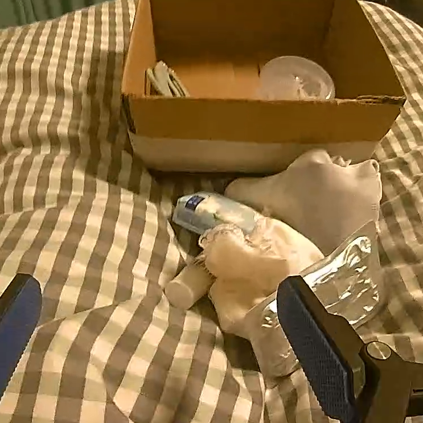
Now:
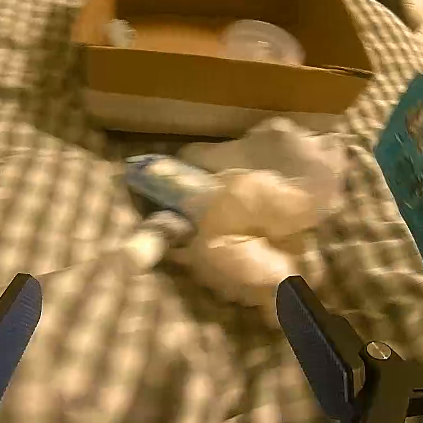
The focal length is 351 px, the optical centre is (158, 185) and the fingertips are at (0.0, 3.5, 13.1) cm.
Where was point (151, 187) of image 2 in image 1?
[197, 224]
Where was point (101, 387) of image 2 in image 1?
[151, 408]
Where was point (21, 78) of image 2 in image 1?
[72, 125]
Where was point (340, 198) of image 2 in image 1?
[379, 224]
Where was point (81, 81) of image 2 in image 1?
[129, 126]
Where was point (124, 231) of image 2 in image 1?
[174, 267]
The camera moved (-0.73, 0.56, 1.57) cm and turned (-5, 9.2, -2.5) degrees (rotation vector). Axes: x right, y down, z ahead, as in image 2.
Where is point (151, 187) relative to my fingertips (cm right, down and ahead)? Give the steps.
In image 1: (197, 224)
Lens distortion: too large to triangulate
Estimated depth ≈ 23.0 cm
Right of the camera = (x − centre x) × depth / focal length = (151 − 158) × 23.0 / 351 = -0.5 cm
Down from the camera = (y − centre y) × depth / focal length = (187 − 185) × 23.0 / 351 = 0.1 cm
From the fingertips = (right, down, depth) − fingertips = (-0.5, 0.1, 23.0) − (0.0, 3.5, 13.1) = (-0.5, -3.4, 9.9) cm
Between the fingers? no
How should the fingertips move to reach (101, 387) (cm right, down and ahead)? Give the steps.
In image 1: (151, 408)
Lens distortion: too large to triangulate
Estimated depth ≈ 11.9 cm
Right of the camera ≈ -2.2 cm
Down from the camera ≈ 7.9 cm
From the fingertips = (right, down, depth) − fingertips = (-2.2, 7.9, 11.9) − (0.0, 3.5, 13.1) = (-2.2, 4.4, -1.2) cm
Between the fingers? no
